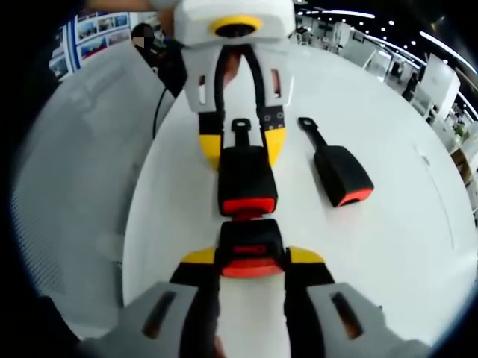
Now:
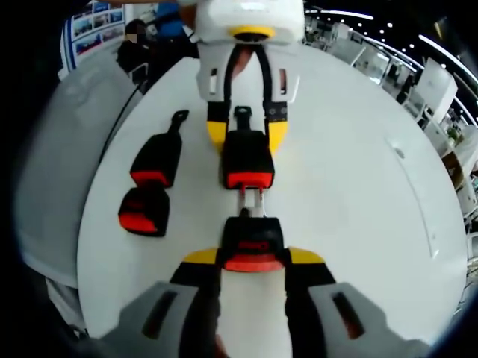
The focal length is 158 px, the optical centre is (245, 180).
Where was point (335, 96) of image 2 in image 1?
[369, 106]
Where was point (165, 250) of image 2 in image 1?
[276, 284]
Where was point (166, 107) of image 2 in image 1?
hidden
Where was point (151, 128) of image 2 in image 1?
hidden
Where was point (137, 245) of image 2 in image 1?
[235, 286]
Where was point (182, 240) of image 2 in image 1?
hidden
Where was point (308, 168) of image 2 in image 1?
[376, 182]
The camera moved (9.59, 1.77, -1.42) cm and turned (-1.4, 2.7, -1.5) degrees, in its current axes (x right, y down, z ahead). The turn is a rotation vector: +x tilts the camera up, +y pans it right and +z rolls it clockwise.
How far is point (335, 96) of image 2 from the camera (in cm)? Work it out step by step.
In image 1: (369, 106)
Lens distortion: too large to triangulate
Depth by eye ≈ 32.9 cm
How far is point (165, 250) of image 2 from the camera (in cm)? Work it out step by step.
In image 1: (276, 284)
Lens distortion: too large to triangulate
Depth by eye ≈ 12.8 cm
